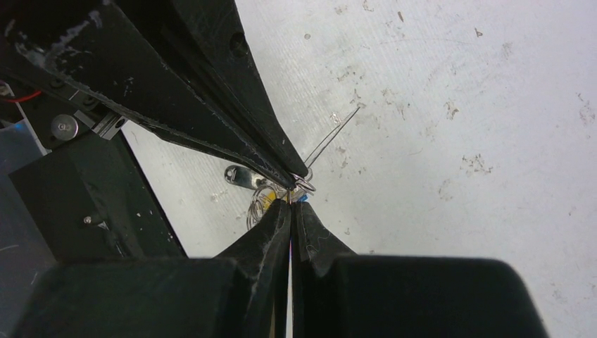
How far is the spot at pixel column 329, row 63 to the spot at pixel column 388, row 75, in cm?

7.0 centimetres.

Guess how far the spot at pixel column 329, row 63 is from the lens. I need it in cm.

35.0 centimetres.

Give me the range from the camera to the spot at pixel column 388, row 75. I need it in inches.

13.8 inches.

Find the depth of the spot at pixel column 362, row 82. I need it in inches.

13.8 inches.

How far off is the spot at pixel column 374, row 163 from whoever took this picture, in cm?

35.4 centimetres.

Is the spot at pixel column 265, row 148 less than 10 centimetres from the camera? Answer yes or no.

No.

